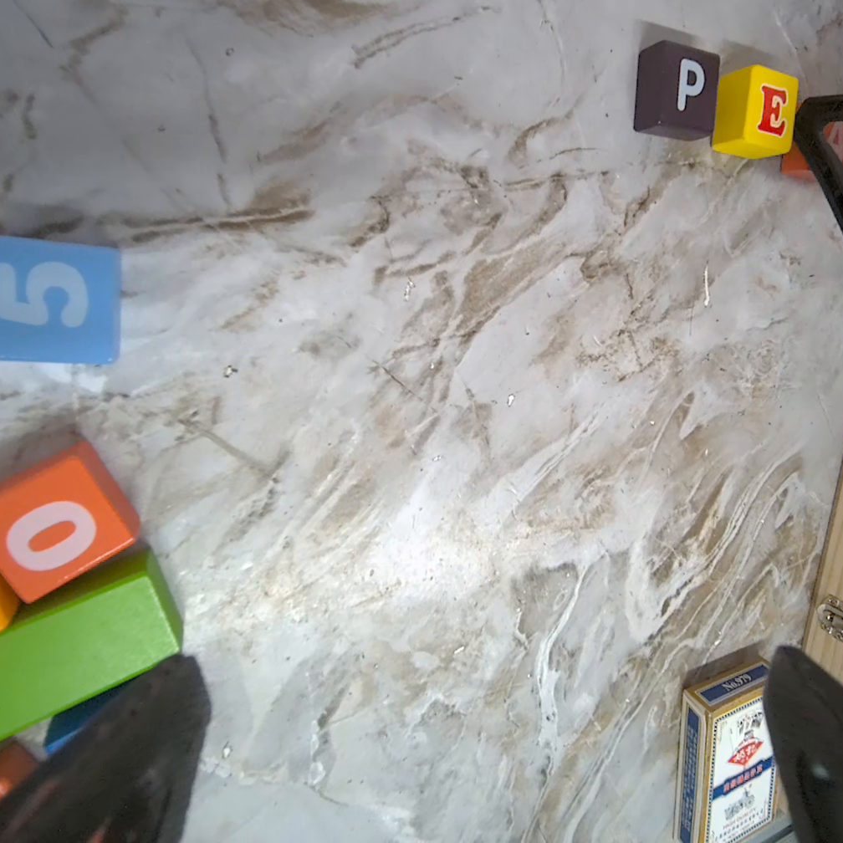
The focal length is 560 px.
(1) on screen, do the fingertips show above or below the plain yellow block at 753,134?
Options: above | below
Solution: below
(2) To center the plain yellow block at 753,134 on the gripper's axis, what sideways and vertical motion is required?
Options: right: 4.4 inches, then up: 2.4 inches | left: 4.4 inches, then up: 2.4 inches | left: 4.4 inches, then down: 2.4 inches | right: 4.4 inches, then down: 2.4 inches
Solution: right: 4.4 inches, then up: 2.4 inches
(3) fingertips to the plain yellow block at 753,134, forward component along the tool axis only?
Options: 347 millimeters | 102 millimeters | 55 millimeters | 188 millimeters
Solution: 188 millimeters
